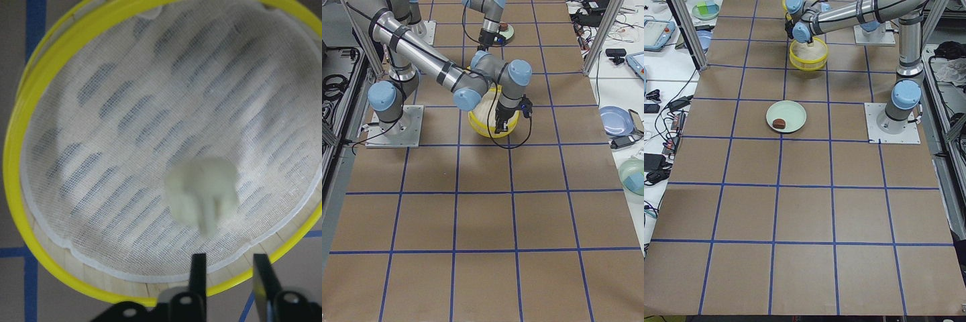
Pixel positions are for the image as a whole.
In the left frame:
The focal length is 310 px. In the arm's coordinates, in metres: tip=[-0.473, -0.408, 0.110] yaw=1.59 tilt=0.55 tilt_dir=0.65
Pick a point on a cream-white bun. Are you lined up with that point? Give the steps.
Cream-white bun: pixel (203, 192)
Where the gripper would land: (188, 194)
Gap right in the image ≈ 0.011 m
Gap up in the image ≈ 0.001 m
Image right, in the arm's axes = (cos(yaw), sin(yaw)) = (cos(1.59), sin(1.59)) = (-0.019, 1.000)
Image up, in the arm's axes = (-sin(yaw), cos(yaw)) = (-1.000, -0.019)
Move = gap right × image right + gap up × image up = 0.011 × (-0.019, 1.000) + 0.001 × (-1.000, -0.019) = (-0.001, 0.011) m
Target = tip + move = (-0.473, -0.408) + (-0.001, 0.011) = (-0.474, -0.397) m
Distance to move = √((-0.001)² + 0.011²) = 0.011 m
Lined up (within 0.02 m)? 0.011 < 0.02, so yes
